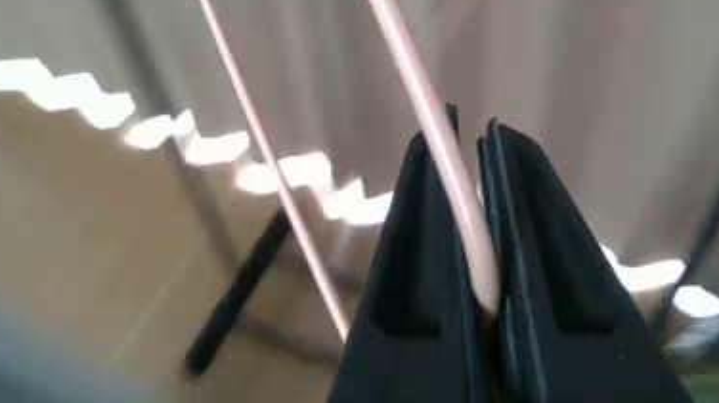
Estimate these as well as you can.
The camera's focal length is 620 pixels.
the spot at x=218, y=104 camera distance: 1.4 meters
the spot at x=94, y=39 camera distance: 1.3 meters
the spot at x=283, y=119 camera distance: 1.3 meters
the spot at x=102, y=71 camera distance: 1.4 meters
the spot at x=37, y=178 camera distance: 1.6 meters
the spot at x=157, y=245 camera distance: 1.4 meters
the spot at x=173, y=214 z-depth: 1.5 meters
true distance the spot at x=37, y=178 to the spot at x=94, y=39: 0.5 meters
